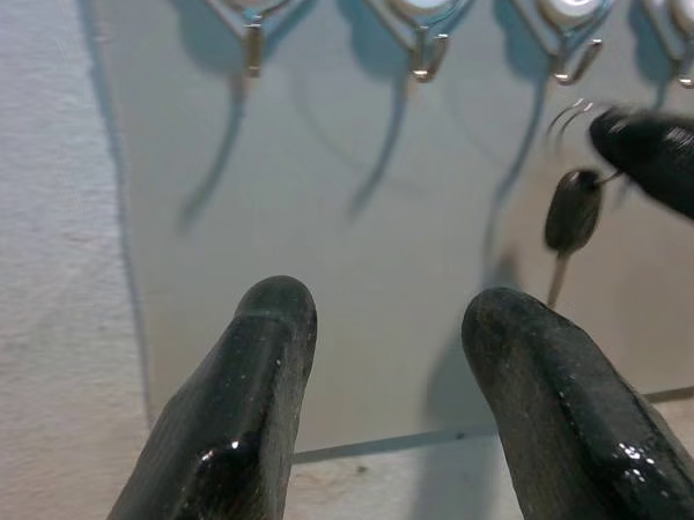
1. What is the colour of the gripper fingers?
Black
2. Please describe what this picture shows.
The picture shows black gripper fingers in front of a pale panel with a row of metal hooks along the top, with a dark-headed key at the right.
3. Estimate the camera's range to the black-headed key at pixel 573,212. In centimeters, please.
18.1 centimeters
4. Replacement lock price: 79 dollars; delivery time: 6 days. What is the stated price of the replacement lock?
79 dollars
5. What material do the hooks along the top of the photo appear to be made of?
Shiny metal
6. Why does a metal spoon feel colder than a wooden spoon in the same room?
Metal conducts heat away from the hand faster than wood does.
